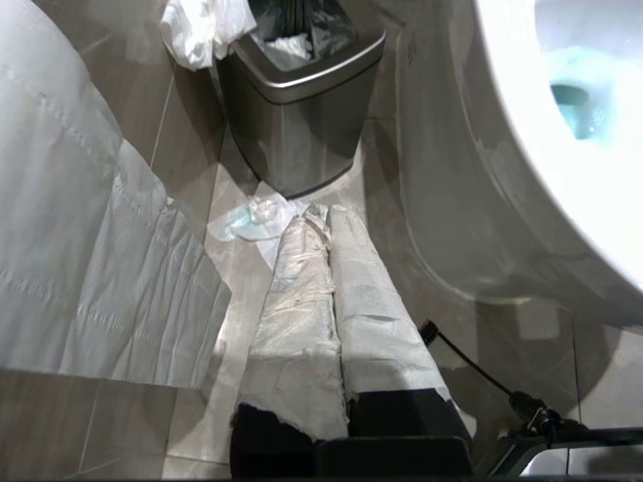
point [501, 60] vs point [154, 402] nearer:
point [501, 60]
measured depth of point [374, 219]:
78.9 cm
distance point [219, 294] to point [547, 32]:
48.4 cm
distance from camera to point [541, 234]:
36.0 cm
line length point [501, 60] to point [34, 94]:
36.1 cm
point [219, 294] vs point [547, 32] farther:
point [547, 32]
